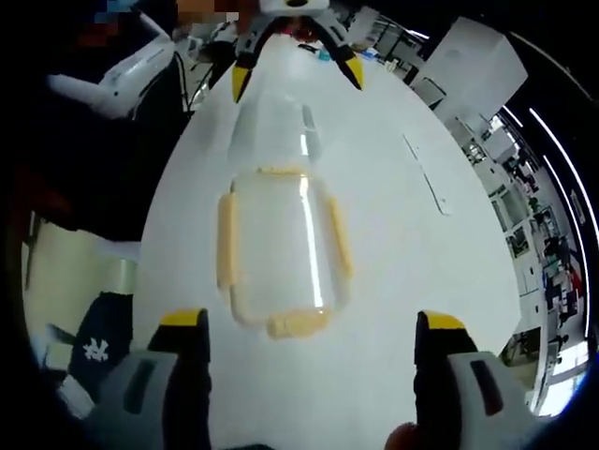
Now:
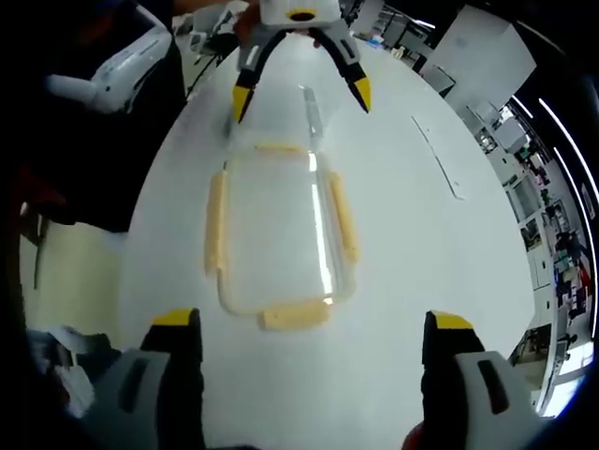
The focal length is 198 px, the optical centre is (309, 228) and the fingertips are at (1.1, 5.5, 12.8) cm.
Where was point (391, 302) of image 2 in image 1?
[382, 310]
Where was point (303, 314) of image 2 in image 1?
[304, 322]
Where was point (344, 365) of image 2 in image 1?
[342, 367]
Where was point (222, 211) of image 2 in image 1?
[233, 233]
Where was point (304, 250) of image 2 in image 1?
[304, 266]
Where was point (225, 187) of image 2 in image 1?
[234, 209]
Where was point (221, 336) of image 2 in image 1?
[231, 343]
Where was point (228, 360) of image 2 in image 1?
[236, 365]
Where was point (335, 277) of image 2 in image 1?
[332, 289]
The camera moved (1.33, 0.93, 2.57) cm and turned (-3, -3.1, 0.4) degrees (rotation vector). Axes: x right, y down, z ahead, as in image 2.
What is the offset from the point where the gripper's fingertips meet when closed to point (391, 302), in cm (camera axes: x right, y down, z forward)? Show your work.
Same point in image 1: (382, 310)
Lens distortion: too large to triangulate
Depth by eye ≈ 21.0 cm
Right of the camera ≈ 9.8 cm
Down from the camera ≈ 8.8 cm
Offset = (right, down, depth) - fingertips = (9.8, 8.8, 21.0) - (1.1, 5.5, 12.8) = (8.7, 3.3, 8.2) cm
Between the fingers? no
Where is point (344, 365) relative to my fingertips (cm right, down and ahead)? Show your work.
Same point in image 1: (342, 367)
Lens distortion: too large to triangulate
Depth by eye ≈ 16.8 cm
Right of the camera ≈ 3.7 cm
Down from the camera ≈ 14.2 cm
Offset = (right, down, depth) - fingertips = (3.7, 14.2, 16.8) - (1.1, 5.5, 12.8) = (2.6, 8.7, 4.0) cm
Between the fingers? no
